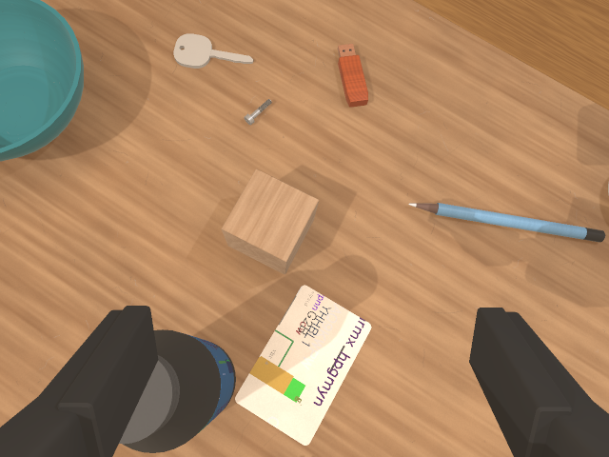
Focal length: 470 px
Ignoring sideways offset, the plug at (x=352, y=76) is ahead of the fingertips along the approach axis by 27.6 centimetres.
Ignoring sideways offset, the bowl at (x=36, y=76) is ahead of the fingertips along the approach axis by 26.2 centimetres.
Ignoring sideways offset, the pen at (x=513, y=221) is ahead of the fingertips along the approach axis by 21.4 centimetres.
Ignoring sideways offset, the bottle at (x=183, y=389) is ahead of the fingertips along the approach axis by 4.8 centimetres.
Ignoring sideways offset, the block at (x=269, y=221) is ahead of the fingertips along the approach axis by 16.8 centimetres.
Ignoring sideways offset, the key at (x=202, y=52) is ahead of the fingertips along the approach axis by 28.6 centimetres.
